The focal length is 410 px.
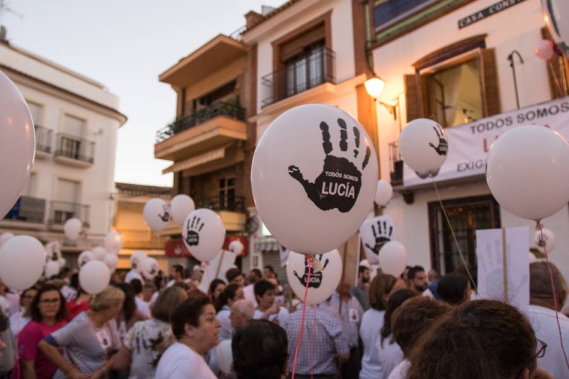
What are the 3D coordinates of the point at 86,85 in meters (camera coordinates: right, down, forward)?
(-9.68, -5.10, 19.95)

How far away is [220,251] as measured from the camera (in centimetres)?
601

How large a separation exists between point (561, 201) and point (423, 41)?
317 inches

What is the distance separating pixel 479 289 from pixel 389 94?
26.5 ft

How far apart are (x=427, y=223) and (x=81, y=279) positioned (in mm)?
7210

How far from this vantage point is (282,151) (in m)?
1.83

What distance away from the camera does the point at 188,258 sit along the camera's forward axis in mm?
15586

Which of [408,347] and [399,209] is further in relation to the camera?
[399,209]

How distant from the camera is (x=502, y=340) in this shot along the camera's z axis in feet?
4.00

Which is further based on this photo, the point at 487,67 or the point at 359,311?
the point at 487,67

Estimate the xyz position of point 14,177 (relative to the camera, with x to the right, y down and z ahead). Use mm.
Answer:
(-992, -45, 1498)

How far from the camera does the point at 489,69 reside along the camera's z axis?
8.37 meters

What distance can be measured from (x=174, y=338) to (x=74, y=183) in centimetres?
1848

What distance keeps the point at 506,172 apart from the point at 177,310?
90.1 inches

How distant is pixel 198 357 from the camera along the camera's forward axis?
2.33 metres

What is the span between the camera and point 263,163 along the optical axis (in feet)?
6.21

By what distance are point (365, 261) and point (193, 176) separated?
1123 cm

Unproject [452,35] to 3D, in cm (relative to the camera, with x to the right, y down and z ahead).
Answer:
(378, -348, 916)

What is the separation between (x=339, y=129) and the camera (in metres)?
1.90

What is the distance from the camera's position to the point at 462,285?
121 inches

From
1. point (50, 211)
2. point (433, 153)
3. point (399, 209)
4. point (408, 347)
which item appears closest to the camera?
point (408, 347)

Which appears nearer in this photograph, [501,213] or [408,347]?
[408,347]

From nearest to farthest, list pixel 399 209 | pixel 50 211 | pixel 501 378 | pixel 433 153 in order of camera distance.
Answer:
1. pixel 501 378
2. pixel 433 153
3. pixel 399 209
4. pixel 50 211
